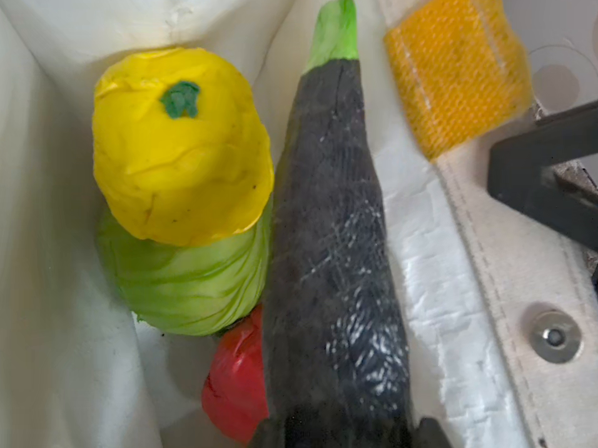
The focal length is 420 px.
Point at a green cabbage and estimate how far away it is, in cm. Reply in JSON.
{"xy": [191, 288], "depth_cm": 18.2}
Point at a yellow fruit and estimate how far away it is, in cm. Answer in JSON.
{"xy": [182, 159], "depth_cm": 13.5}
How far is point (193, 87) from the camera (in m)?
0.140
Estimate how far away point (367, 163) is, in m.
0.106
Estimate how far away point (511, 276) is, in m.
0.130
